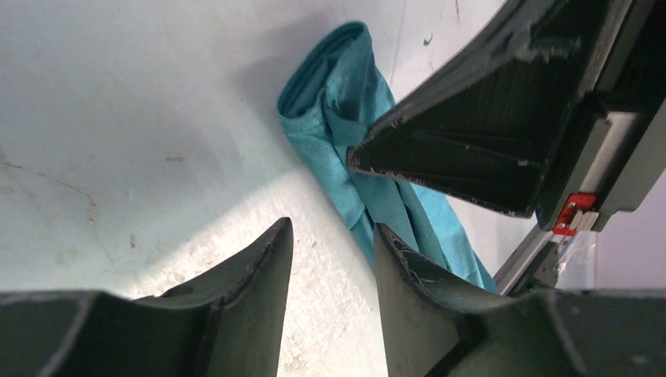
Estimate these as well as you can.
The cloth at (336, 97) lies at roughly 17.0 centimetres from the camera.
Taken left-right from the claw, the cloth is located 0.3 centimetres to the right.
